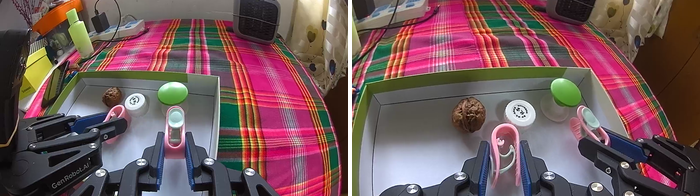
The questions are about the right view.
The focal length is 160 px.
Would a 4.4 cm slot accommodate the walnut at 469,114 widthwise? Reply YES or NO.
YES.
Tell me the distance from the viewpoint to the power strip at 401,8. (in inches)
8.6 in.
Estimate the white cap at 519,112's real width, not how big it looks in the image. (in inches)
1.0 in.
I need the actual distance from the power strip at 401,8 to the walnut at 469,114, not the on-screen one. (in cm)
28.3 cm.
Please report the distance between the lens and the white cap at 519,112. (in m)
0.132 m.
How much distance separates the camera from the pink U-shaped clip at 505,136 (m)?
0.124 m.
